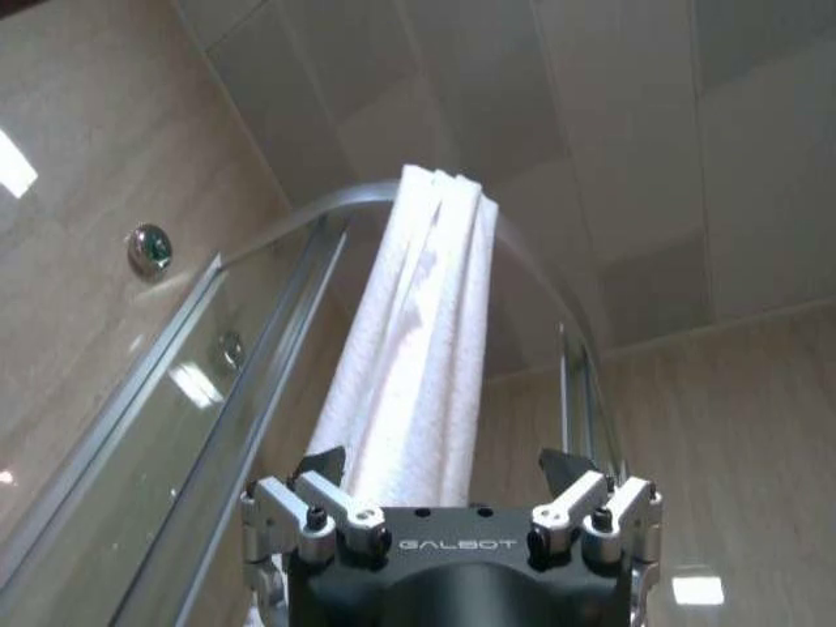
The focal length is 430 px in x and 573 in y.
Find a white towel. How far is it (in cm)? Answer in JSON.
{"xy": [412, 366], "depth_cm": 54.4}
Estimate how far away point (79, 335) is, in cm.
83.9
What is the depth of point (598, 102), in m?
1.069
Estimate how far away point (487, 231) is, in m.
0.810
